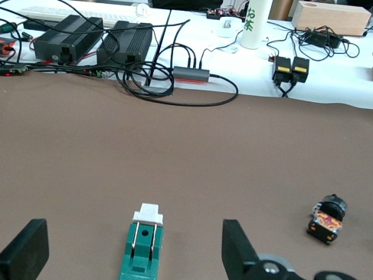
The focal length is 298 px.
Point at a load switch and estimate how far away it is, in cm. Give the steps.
Pixel: (140, 262)
Endpoints: (123, 255), (159, 259)
Apparent size = √((159 - 123)² + (259 - 255)²) = 36 px
Physical size ≈ 4.3 cm
Depth = focal length · physical size / apparent size = 298 · 4.3 / 36 = 35.6 cm
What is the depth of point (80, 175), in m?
0.495
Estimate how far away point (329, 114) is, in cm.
68.7
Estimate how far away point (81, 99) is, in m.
0.678
